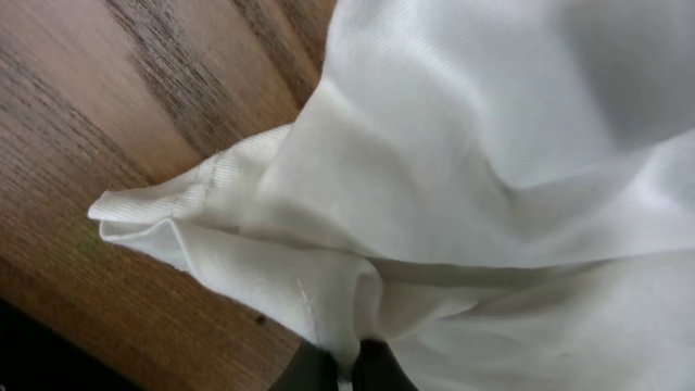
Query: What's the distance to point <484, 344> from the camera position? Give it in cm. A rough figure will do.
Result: 10 centimetres.
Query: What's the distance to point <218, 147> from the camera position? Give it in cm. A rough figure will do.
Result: 8 centimetres.
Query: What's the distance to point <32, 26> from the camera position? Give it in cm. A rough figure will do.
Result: 7 centimetres.
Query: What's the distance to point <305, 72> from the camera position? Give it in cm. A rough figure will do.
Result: 7 centimetres.
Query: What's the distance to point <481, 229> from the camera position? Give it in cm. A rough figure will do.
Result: 8 centimetres.
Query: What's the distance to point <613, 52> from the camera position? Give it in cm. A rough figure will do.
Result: 6 centimetres.
